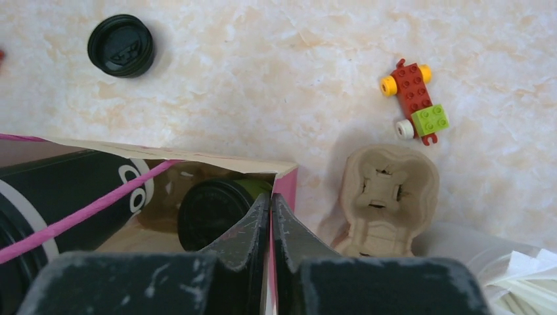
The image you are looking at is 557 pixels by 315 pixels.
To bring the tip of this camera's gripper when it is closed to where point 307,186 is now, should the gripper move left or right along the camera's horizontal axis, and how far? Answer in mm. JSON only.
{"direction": "right", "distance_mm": 44}

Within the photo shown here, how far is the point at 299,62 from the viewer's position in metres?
0.419

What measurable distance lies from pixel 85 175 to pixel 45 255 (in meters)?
0.057

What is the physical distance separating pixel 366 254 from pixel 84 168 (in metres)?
0.291

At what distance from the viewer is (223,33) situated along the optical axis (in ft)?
1.414

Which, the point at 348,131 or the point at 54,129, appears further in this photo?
the point at 54,129

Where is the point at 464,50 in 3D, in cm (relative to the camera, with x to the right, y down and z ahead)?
(26.4, -15.5, 40.1)

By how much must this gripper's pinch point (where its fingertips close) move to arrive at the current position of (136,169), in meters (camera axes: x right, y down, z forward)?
(-0.110, -0.012, 0.079)

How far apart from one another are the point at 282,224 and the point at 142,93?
416 mm

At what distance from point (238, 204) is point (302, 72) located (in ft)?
0.769

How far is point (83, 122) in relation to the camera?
441 mm

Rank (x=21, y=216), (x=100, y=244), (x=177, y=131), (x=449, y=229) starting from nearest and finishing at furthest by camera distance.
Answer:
(x=21, y=216) → (x=100, y=244) → (x=449, y=229) → (x=177, y=131)

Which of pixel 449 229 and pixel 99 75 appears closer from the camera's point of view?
pixel 449 229

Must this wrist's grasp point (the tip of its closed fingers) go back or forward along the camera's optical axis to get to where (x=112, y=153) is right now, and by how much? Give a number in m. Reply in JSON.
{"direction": "forward", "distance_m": 0.065}

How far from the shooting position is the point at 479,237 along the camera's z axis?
286mm

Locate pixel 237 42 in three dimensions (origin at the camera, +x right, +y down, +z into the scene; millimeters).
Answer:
(-62, -176, 428)

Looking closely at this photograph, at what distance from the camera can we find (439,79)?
1.315 feet

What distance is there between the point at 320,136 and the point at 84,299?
0.391 metres

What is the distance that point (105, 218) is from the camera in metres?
0.192

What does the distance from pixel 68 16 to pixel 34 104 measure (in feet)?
0.503

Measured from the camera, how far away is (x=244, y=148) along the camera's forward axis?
1.369 ft

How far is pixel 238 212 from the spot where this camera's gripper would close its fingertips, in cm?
13.3

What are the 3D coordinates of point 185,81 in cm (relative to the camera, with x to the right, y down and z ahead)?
(-14.2, -11.9, 43.1)

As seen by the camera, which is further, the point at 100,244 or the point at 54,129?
the point at 54,129

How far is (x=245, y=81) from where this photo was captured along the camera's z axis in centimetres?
42.3

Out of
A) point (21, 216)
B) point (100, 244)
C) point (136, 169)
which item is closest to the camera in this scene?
point (21, 216)

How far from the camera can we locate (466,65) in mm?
399
